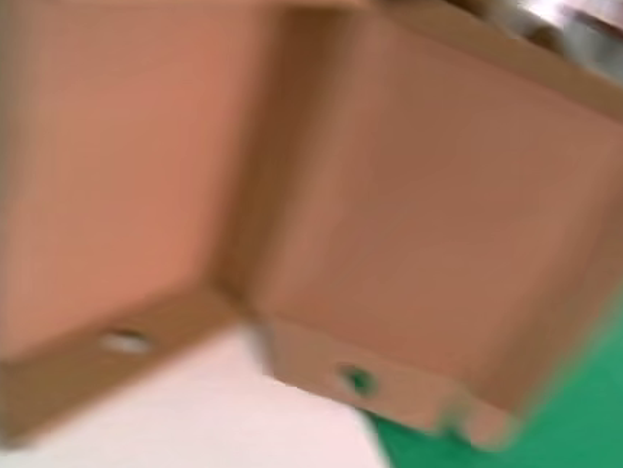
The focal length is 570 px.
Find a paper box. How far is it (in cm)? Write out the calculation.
Location: (486, 190)
Endpoints: (304, 166), (612, 298)
Size in the image = √((612 − 304)² + (298 − 166)²) = 335 px
Real size ≈ 21.2 cm
Distance = focal length × real size / size in the image = 570 × 21.2 / 335 = 36.1 cm
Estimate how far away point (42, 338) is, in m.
0.33
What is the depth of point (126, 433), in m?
0.32
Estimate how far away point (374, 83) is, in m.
0.32
